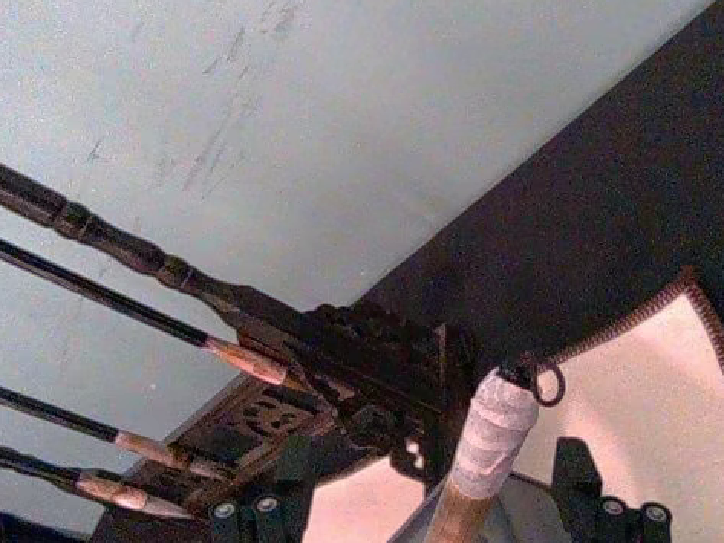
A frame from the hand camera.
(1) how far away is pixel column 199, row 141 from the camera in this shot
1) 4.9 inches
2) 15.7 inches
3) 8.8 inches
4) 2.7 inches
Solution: 2)
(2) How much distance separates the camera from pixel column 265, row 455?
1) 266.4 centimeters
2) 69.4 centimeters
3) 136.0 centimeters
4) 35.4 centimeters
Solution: 4)
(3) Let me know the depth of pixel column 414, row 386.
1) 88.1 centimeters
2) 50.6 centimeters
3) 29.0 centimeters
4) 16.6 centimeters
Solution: 3)
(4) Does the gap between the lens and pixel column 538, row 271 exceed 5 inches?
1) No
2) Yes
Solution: 2)
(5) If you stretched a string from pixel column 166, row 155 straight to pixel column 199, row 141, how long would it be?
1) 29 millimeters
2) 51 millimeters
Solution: 1)
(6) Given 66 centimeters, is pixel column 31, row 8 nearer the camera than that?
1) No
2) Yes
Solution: 2)
